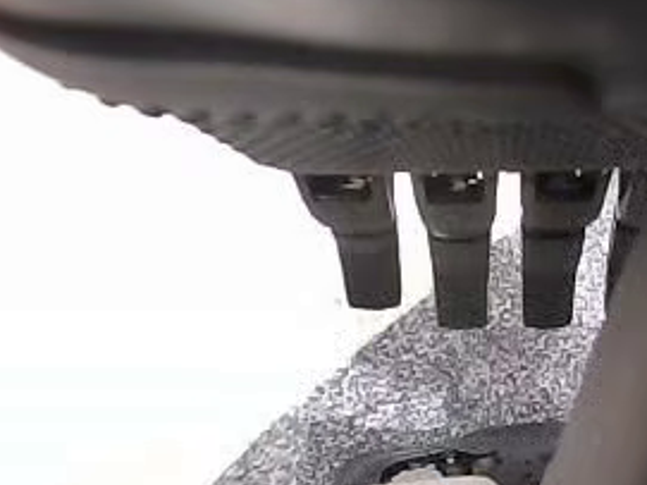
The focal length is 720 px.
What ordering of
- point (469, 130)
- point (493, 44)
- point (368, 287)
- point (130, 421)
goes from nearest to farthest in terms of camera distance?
point (493, 44) < point (469, 130) < point (368, 287) < point (130, 421)

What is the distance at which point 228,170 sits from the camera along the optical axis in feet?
1.829

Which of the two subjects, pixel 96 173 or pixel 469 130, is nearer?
pixel 469 130

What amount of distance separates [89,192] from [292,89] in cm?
52.0

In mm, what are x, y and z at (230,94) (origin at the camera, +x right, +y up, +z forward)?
(-8, 13, 73)

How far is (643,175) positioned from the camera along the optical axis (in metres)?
0.093

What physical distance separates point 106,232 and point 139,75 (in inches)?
19.79

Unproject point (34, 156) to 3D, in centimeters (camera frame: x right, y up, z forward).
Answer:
(-19.5, 5.5, 57.9)

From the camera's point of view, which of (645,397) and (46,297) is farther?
(46,297)

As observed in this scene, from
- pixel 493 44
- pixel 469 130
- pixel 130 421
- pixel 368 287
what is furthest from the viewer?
pixel 130 421

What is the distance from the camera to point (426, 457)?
450mm

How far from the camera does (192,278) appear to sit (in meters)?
0.540

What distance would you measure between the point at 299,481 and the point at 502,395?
0.152m

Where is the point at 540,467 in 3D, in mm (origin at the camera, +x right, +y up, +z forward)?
(136, -141, 429)

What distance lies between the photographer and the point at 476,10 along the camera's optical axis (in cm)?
5.8

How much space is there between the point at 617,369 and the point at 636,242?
0.047 feet

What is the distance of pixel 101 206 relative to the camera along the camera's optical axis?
563 mm

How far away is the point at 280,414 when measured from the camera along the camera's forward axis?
0.506m

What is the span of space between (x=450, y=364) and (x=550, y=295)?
1.061 ft

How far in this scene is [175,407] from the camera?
51.7 centimetres

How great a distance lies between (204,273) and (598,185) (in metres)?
0.431

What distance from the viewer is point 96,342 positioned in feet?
1.762

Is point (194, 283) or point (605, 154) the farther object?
point (194, 283)
